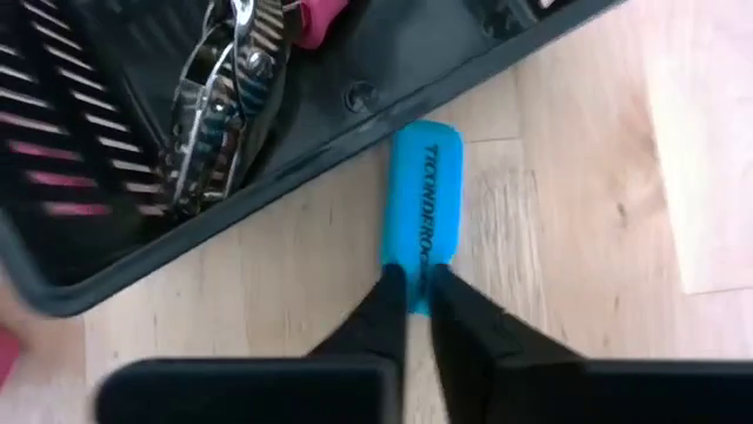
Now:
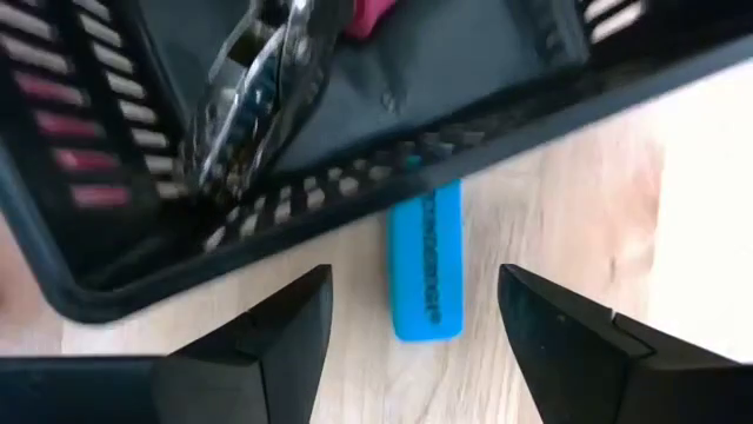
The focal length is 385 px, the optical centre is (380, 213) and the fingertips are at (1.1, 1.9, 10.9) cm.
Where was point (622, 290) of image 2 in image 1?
[639, 233]
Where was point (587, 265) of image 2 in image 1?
[594, 215]
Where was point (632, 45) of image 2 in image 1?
out of view
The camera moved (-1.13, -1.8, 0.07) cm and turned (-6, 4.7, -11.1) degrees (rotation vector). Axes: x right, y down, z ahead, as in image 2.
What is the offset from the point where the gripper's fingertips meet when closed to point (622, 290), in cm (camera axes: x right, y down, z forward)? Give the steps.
Match in image 1: (639, 233)
Lens distortion: small
Without the rotation = (639, 233) rotated by (6, -4.7, 11.1) degrees = (590, 237)
Parallax in y = 237 − 290 = -53 px
Pixels from centre = 237 − 213 = 24 px
Depth = (focal length × move down − pixels from centre × move ahead) ÷ parallax = (385 × (-1.8) − 24 × 0.07) ÷ (-53) = (-693 − 1.68) ÷ (-53) = -694.68 ÷ (-53) = 13.1 cm
Right of the camera = (x − centre x) × depth ÷ focal length = (622 − 380) × 13.1 ÷ 385 = 8.2 cm
Down from the camera = (y − centre y) × depth ÷ focal length = (290 − 213) × 13.1 ÷ 385 = 2.6 cm
Offset = (right, down, depth) − fingertips = (8.2, 2.6, 13.1) − (1.1, 1.9, 10.9) = (7.1, 0.7, 2.2) cm
Would the fingertips close on that exact spot? no
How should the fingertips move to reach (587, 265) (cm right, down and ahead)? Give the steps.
Match in image 1: (594, 215)
Lens distortion: small
Without the rotation = (594, 215) rotated by (6, -4.7, 11.1) degrees = (554, 212)
Parallax in y = 212 − 265 = -53 px
Pixels from centre = 212 − 213 = -1 px
Depth = (focal length × move down − pixels from centre × move ahead) ÷ parallax = (385 × (-1.8) − (-1) × 0.07) ÷ (-53) = (-693 − (-0.07)) ÷ (-53) = -692.93 ÷ (-53) = 13.1 cm
Right of the camera = (x − centre x) × depth ÷ focal length = (587 − 380) × 13.1 ÷ 385 = 7.0 cm
Down from the camera = (y − centre y) × depth ÷ focal length = (265 − 213) × 13.1 ÷ 385 = 1.8 cm
Offset = (right, down, depth) − fingertips = (7.0, 1.8, 13.1) − (1.1, 1.9, 10.9) = (5.9, -0.1, 2.2) cm
Would the fingertips close on that exact spot? no
